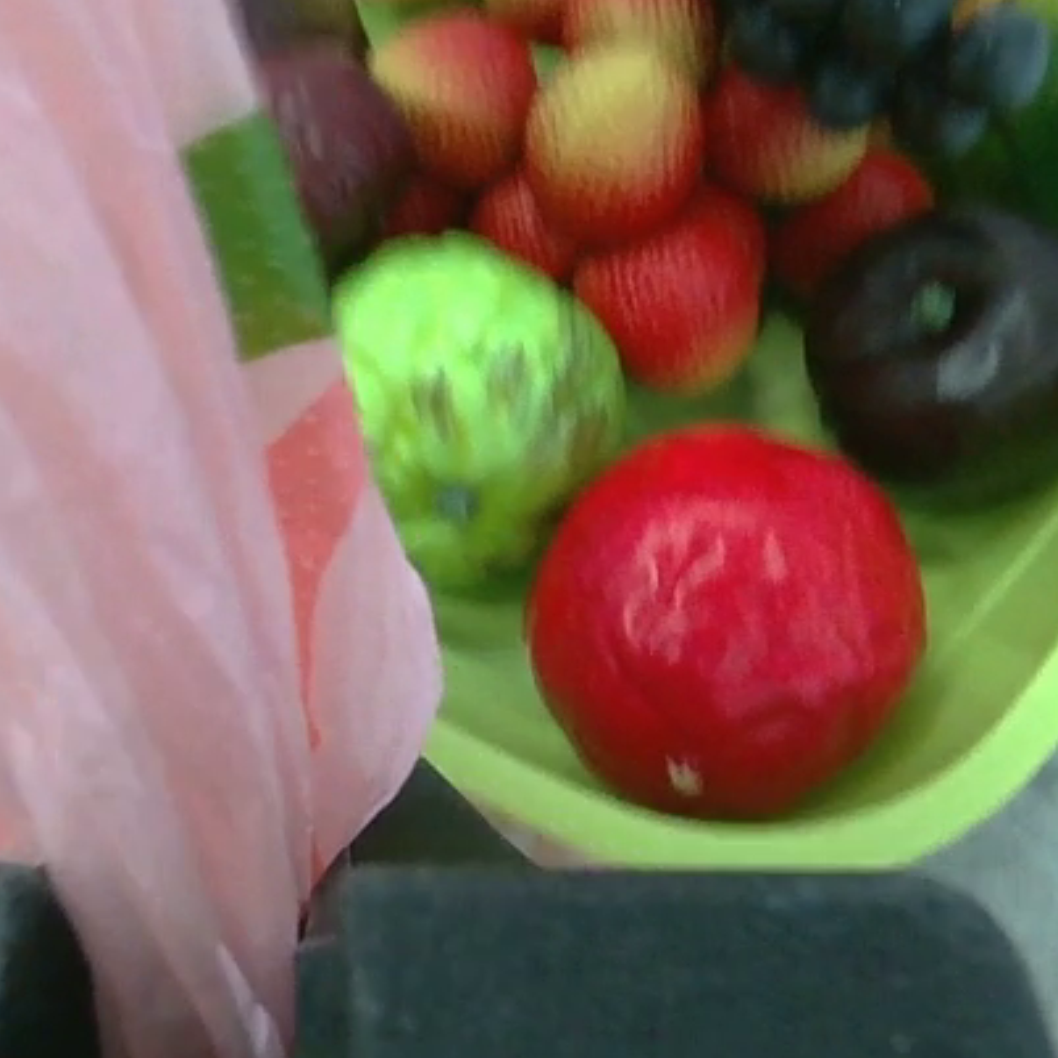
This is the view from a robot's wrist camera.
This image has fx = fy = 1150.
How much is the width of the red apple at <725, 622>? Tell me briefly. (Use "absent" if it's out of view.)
The red apple at <725, 622> measures 72 millimetres across.
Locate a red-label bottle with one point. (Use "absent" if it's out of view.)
absent
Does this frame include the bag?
Yes
